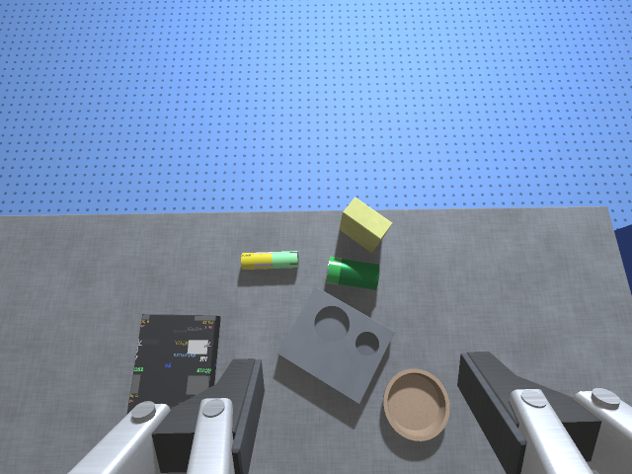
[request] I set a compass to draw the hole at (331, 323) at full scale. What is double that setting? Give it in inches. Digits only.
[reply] 1.6
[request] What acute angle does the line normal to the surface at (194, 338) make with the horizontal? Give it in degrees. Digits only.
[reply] 90
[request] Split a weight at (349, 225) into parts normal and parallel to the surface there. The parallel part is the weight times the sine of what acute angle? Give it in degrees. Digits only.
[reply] 90
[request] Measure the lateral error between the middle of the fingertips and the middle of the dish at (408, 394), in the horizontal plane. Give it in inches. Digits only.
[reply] 4.6
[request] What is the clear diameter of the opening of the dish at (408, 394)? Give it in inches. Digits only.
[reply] 2.5
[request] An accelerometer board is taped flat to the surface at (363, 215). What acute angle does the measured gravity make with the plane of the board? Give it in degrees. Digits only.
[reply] 90
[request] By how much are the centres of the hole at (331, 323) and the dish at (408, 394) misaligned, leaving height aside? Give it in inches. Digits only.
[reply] 5.0
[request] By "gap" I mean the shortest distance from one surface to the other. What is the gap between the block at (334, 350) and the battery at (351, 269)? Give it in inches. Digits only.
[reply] 0.4
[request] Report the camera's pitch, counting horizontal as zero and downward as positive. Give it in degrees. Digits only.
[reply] 74
